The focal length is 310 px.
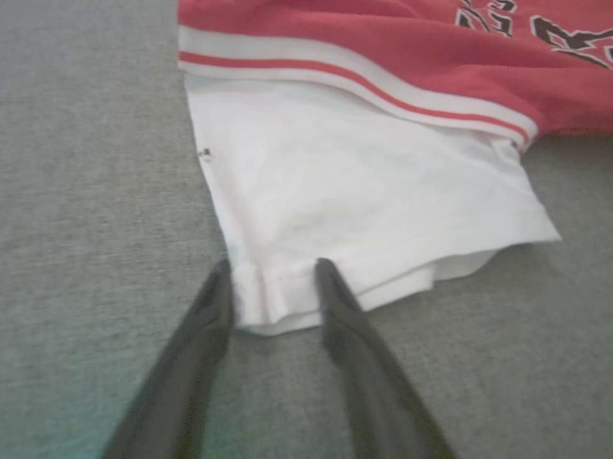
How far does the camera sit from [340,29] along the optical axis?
5.78 inches

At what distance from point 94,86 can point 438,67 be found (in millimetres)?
155

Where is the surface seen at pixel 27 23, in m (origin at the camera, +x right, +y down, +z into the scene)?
(-0.132, -0.099, 0.133)

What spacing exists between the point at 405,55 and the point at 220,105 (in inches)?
3.56

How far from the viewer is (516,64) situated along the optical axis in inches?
6.62

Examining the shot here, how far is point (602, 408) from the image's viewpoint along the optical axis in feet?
0.349

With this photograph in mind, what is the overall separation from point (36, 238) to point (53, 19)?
0.126 m

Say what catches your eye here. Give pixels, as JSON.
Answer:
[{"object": "sleeve", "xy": [350, 192]}]

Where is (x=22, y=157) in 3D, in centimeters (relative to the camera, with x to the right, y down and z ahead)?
(-9.6, -2.5, 9.5)

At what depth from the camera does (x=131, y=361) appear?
75mm

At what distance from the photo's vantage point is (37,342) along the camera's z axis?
7.1 cm

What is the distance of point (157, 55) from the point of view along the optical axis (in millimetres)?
138

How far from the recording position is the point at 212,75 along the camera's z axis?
14.4 cm

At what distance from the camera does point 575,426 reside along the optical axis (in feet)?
0.331

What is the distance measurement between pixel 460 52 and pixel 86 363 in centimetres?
19.8

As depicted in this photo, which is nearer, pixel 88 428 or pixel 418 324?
pixel 88 428

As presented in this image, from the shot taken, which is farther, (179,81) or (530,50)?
(530,50)
